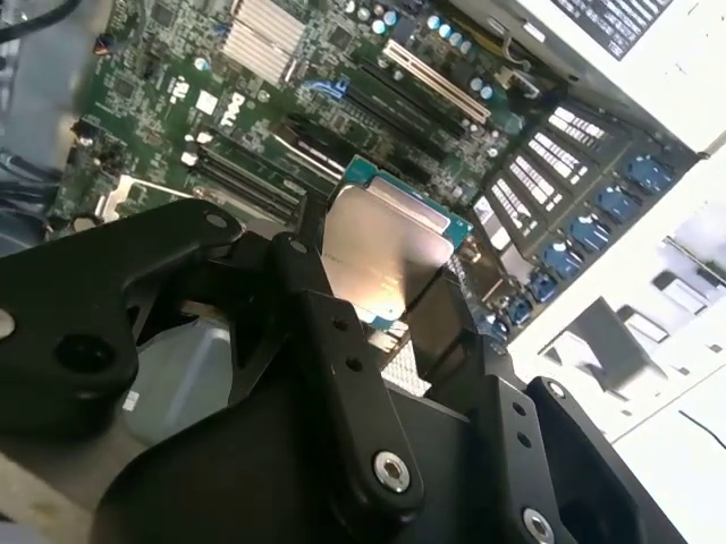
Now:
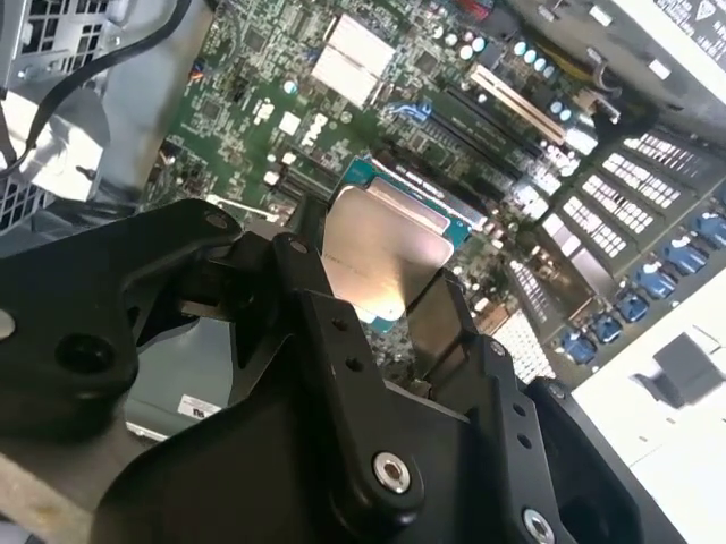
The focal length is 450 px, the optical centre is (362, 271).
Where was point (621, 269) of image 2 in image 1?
[530, 247]
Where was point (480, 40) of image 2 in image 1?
[391, 14]
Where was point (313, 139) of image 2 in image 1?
[232, 120]
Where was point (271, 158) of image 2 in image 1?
[188, 138]
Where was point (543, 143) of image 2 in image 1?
[466, 122]
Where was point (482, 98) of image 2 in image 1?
[398, 75]
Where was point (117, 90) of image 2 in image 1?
[28, 67]
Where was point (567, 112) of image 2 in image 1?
[488, 90]
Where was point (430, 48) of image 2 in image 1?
[343, 23]
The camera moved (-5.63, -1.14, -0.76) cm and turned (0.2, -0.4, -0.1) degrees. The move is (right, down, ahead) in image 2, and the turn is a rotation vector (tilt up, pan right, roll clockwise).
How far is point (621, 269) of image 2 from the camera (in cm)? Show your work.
Same point in image 1: (530, 247)
Lens distortion: small
Without the rotation = (530, 247) rotated by (-0.2, 0.4, 0.1) degrees = (534, 249)
Disparity in x = 534 - 621 = -87 px
Pixels from centre = 534 - 362 = 172 px
Depth = (focal length · move right - pixels from centre · move ahead) / disparity = (450 · (-5.63) - 172 · (-0.76)) / (-87) = (-2533.5 - (-130.72)) / (-87) = -2402.78 / (-87) = 27.6 cm
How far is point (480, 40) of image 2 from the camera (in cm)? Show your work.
Same point in image 1: (391, 14)
Lens distortion: small
Without the rotation = (391, 14) rotated by (-0.2, 0.4, 0.1) degrees = (395, 16)
Disparity in x = 395 - 480 = -85 px
Pixels from centre = 395 - 362 = 33 px
Depth = (focal length · move right - pixels from centre · move ahead) / disparity = (450 · (-5.63) - 33 · (-0.76)) / (-85) = (-2533.5 - (-25.08)) / (-85) = -2508.42 / (-85) = 29.5 cm
